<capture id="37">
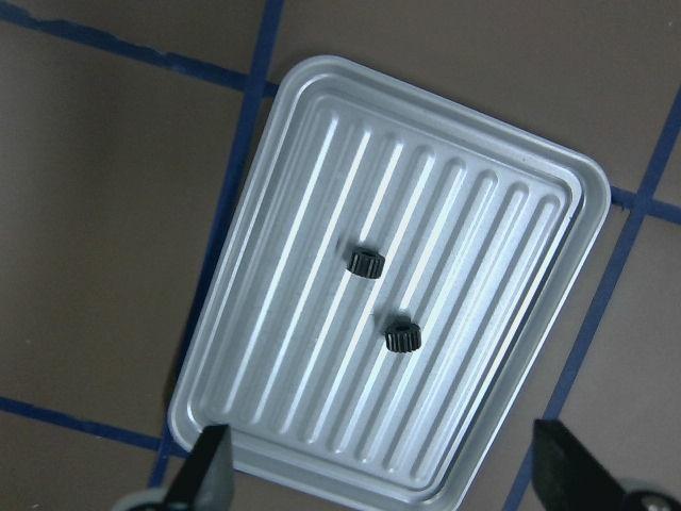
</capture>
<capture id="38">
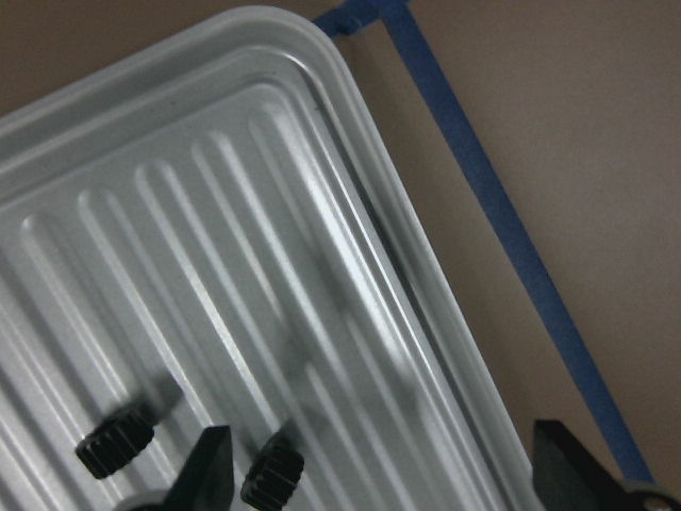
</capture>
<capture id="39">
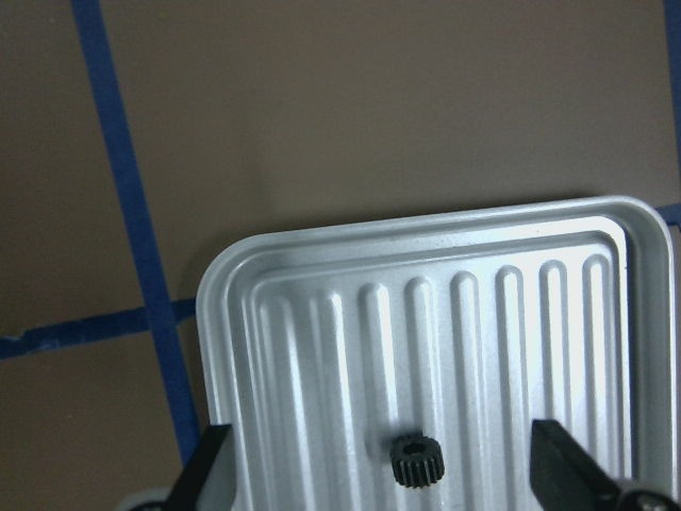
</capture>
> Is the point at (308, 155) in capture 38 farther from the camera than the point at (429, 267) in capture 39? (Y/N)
N
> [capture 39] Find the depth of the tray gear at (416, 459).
7.8 in
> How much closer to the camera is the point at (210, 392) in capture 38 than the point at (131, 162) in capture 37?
4.8 in
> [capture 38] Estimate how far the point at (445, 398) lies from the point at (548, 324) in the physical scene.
1.8 in
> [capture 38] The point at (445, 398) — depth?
7.0 in
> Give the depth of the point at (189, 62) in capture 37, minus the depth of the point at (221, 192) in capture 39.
3.2 in
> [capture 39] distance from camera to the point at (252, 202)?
7.7 in
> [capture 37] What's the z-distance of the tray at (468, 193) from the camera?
11.5 in
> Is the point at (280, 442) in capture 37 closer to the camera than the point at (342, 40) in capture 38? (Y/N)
N
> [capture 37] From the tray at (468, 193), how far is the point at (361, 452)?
7.2 in
